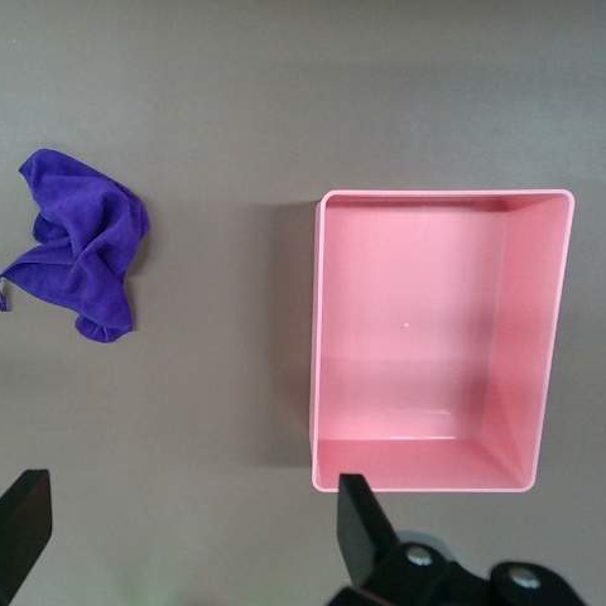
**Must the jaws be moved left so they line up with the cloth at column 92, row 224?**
Yes.

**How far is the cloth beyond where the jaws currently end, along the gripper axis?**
38.8 cm.

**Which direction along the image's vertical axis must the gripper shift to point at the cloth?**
Up.

